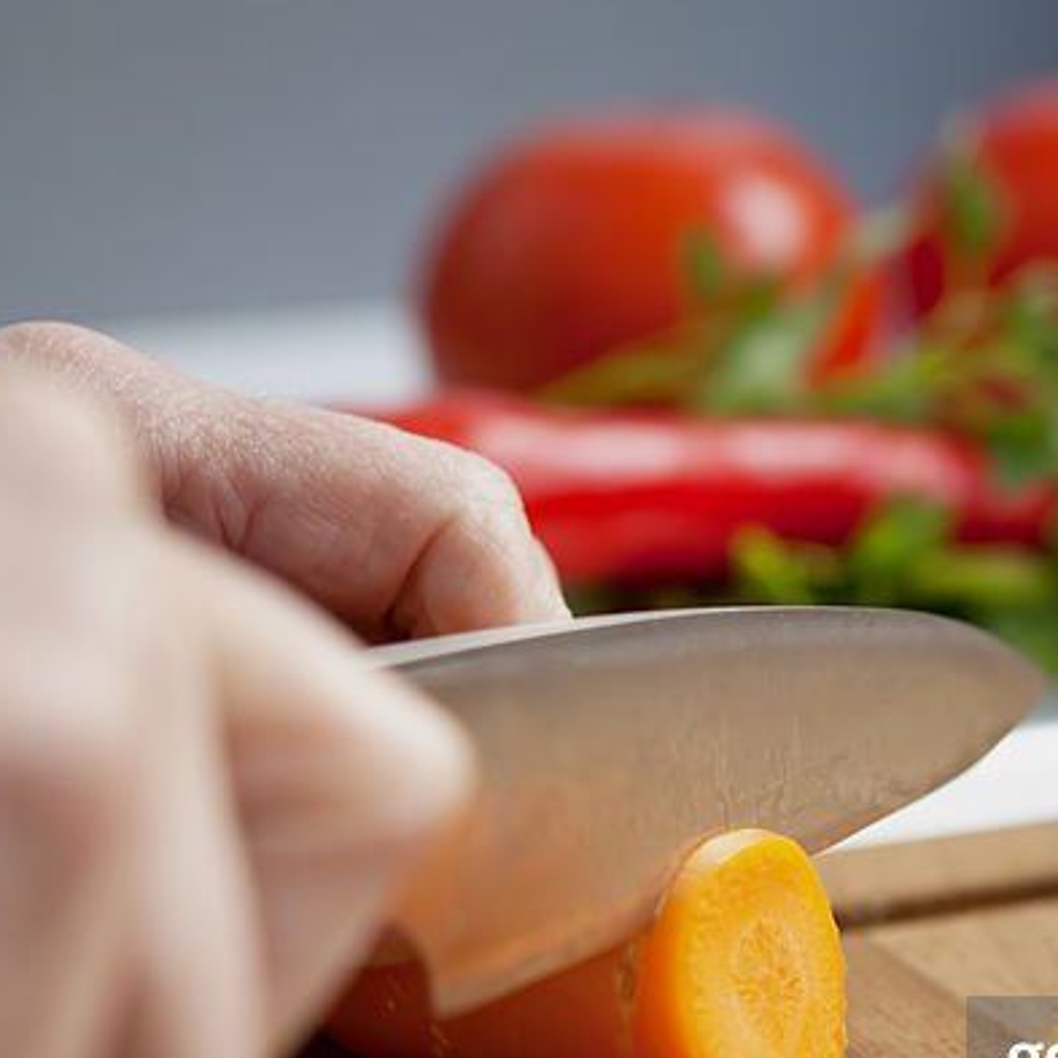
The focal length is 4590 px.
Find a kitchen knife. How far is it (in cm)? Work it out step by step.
Location: (677, 760)
Edge pixels: (394, 913), (1002, 644)
Size in pixels = √((1002 − 394)² + (913 − 644)²) = 665 px
Real size ≈ 7.3 cm
Distance = focal length × real size ÷ size in pixels = 4590 × 7.3 ÷ 665 = 50.4 cm
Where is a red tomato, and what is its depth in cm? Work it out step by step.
Location: (620, 238)
Edge pixels: (424, 297), (835, 181)
Size in pixels = √((835 − 424)² + (297 − 181)²) = 427 px
Real size ≈ 7.5 cm
Distance = focal length × real size ÷ size in pixels = 4590 × 7.5 ÷ 427 = 80.6 cm
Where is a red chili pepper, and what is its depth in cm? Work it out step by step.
Location: (712, 483)
Edge pixels: (375, 415), (1048, 504)
Size in pixels = √((1048 − 375)² + (504 − 415)²) = 679 px
Real size ≈ 10.8 cm
Distance = focal length × real size ÷ size in pixels = 4590 × 10.8 ÷ 679 = 73.0 cm
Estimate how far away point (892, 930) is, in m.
0.562
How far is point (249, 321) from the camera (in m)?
0.942
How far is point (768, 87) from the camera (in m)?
0.968
